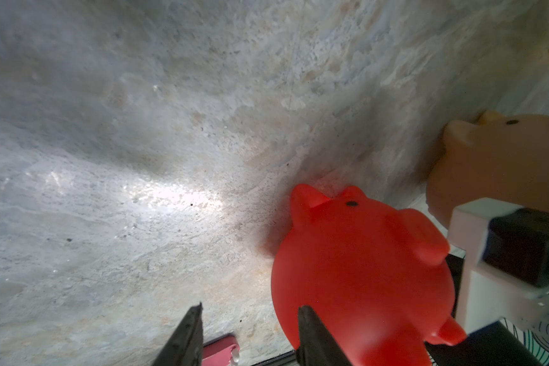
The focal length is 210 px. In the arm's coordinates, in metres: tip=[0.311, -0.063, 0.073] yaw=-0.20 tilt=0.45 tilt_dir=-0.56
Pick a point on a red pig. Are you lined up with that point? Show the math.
Red pig: at (364, 279)
Spot straight below the gripper: (210, 220)
Error right in the image ≈ 0.062 m
Error up in the image ≈ -0.003 m
Image right, in the arm's axes = (cos(yaw), sin(yaw)) = (cos(-0.20), sin(-0.20)) = (0.980, -0.199)
Image up, in the arm's axes = (-sin(yaw), cos(yaw)) = (0.199, 0.980)
Move = error right * image right + error up * image up = 0.062 * (0.980, -0.199) + (-0.003) * (0.199, 0.980) = (0.060, -0.015) m
New position = tip + move = (0.311, -0.063) + (0.060, -0.015) = (0.371, -0.078) m
Distance to move = sqrt(0.060^2 + (-0.015)^2) = 0.062 m
Lined up (within 0.02 m)? 0.062 >= 0.02, so no
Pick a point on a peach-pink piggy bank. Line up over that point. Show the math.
Peach-pink piggy bank: at (496, 164)
Spot straight below the gripper: (210, 220)
Error right in the image ≈ 0.221 m
Error up in the image ≈ 0.015 m
Image right, in the arm's axes = (cos(yaw), sin(yaw)) = (cos(-0.20), sin(-0.20)) = (0.980, -0.199)
Image up, in the arm's axes = (-sin(yaw), cos(yaw)) = (0.199, 0.980)
Move = error right * image right + error up * image up = 0.221 * (0.980, -0.199) + 0.015 * (0.199, 0.980) = (0.220, -0.029) m
New position = tip + move = (0.311, -0.063) + (0.220, -0.029) = (0.531, -0.092) m
Distance to move = sqrt(0.220^2 + (-0.029)^2) = 0.222 m
Lined up to begin with (within 0.02 m)? 0.222 >= 0.02, so no
